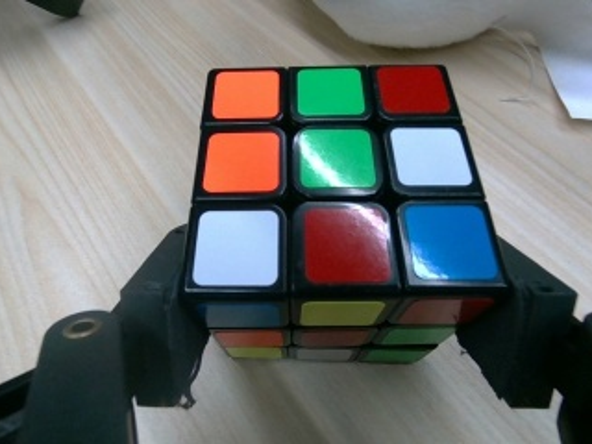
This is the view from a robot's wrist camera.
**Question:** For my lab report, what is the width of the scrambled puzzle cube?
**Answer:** Around 5.1 centimeters across.

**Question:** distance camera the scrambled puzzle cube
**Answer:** Looks like 6.4 centimeters.

